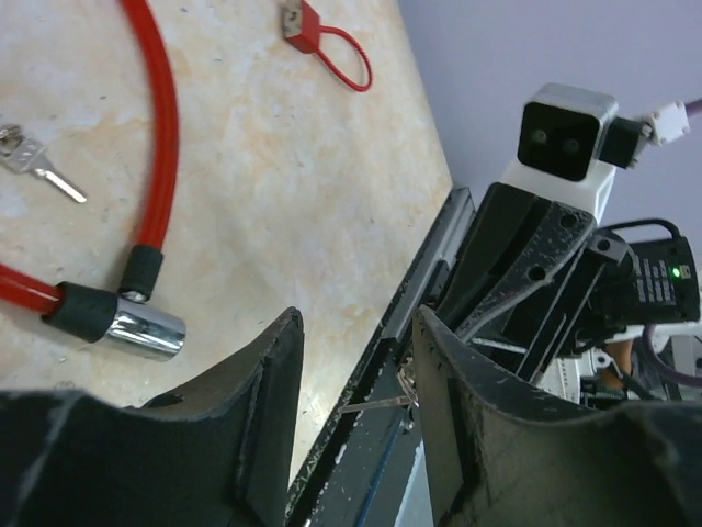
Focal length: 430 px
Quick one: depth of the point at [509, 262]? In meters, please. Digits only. 0.213
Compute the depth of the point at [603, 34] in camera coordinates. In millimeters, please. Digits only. 554
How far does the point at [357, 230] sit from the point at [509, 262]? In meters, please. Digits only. 0.227
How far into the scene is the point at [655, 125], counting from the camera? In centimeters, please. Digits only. 21.3
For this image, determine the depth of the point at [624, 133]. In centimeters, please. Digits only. 21.1
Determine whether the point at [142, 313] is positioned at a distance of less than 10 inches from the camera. yes
